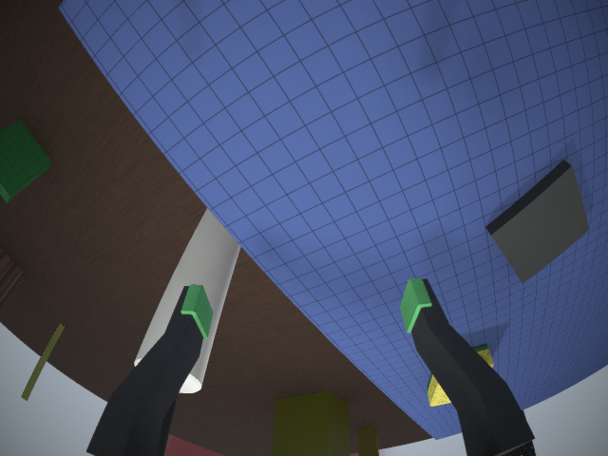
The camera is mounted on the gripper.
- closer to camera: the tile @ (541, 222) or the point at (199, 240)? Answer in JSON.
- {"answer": "tile @ (541, 222)"}
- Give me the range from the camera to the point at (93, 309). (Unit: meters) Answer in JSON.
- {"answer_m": 1.621}
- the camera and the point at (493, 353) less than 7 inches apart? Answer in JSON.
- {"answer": false}
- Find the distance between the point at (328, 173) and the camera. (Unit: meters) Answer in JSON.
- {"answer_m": 0.167}
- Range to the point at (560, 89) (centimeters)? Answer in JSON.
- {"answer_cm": 12.0}
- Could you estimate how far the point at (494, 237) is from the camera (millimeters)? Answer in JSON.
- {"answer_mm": 176}
